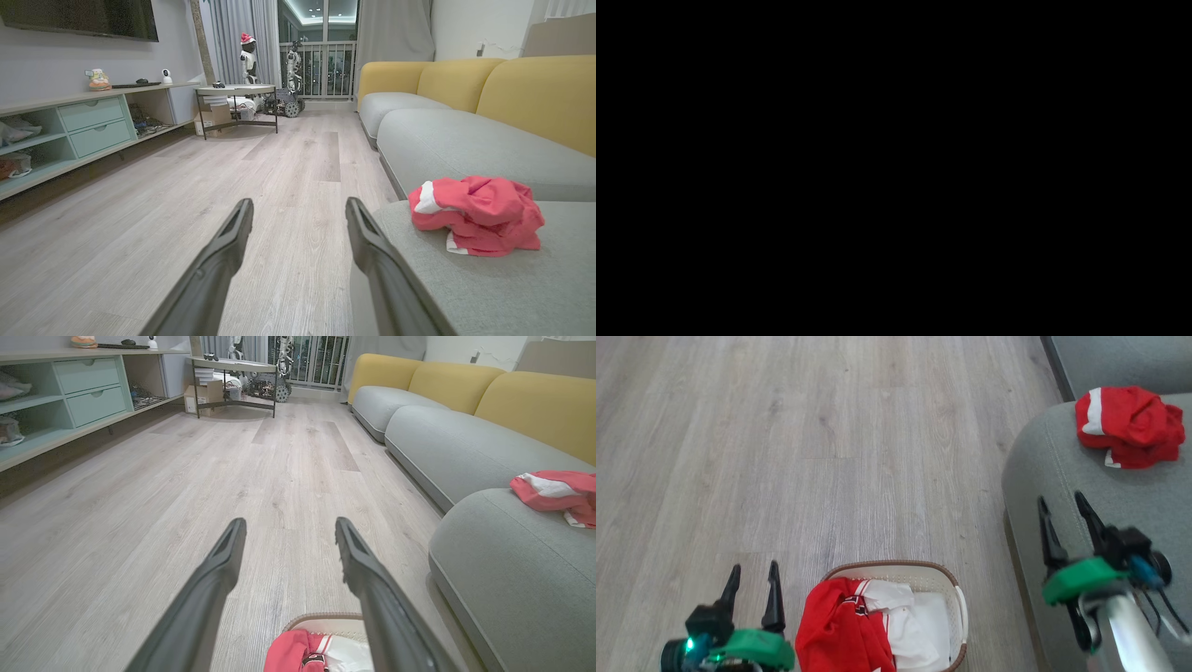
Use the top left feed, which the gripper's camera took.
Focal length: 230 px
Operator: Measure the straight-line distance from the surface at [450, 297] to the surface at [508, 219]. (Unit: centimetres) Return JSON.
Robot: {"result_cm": 13.0}
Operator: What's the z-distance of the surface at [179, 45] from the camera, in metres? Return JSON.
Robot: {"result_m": 2.621}
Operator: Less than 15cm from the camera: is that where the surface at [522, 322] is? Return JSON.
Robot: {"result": false}
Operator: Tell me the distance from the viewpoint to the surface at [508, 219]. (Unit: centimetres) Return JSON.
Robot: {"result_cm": 30.2}
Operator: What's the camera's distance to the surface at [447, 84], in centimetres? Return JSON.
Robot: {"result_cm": 191.6}
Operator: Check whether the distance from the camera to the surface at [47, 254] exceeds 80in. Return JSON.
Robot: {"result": false}
